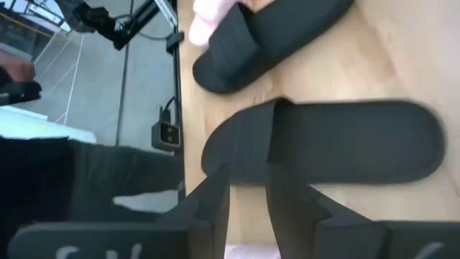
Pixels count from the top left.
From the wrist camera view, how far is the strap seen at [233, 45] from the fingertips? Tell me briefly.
It measures 10.5 in.

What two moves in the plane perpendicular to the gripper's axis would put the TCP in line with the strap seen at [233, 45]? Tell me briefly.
You'd move 0.1 in to the left and 2.1 in up.

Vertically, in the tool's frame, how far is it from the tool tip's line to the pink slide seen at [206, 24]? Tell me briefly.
Go 3.6 in up.

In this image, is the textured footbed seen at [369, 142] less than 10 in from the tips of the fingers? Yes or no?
yes

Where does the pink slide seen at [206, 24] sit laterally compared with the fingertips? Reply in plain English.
For the pink slide seen at [206, 24]: 2.1 in to the left.

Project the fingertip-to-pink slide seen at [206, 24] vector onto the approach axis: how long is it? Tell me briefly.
15.7 in from the fingertips.

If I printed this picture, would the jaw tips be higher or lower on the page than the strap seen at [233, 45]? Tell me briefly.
In the picture, the jaw tips appear lower than the strap seen at [233, 45].

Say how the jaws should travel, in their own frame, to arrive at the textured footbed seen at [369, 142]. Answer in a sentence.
Move 5.1 in to the right, 1.4 in down and 4.5 in forward.

